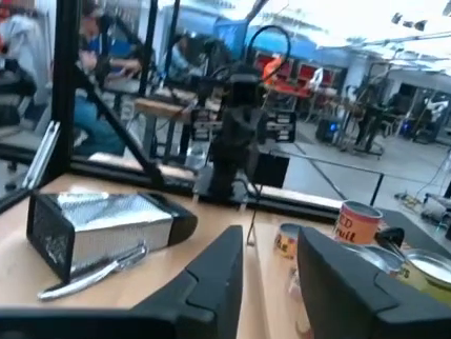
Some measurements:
How far ahead of the fingertips, in the direction they point, is the can seen at (356, 226)?
=> ~14.6 inches.
To center the gripper on the can seen at (356, 226), go left or right?
=> Right.
